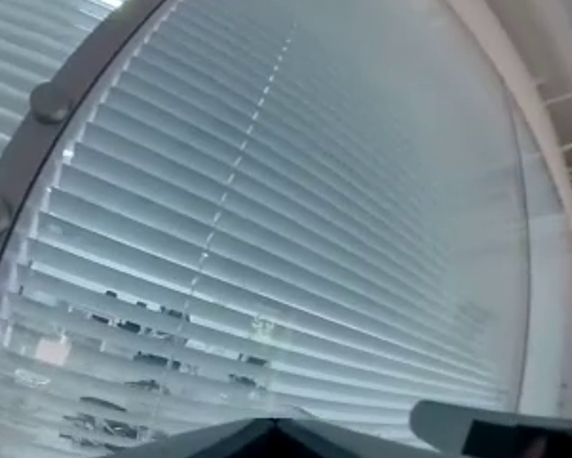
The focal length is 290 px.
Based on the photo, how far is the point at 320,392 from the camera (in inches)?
10.23

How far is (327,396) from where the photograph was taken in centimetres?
26.4

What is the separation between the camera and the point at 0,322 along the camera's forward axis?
0.14 metres

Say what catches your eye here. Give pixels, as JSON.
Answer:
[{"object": "thin cord", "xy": [242, 158]}]

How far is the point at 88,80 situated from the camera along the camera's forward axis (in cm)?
19.3

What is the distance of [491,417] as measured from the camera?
5.34 inches
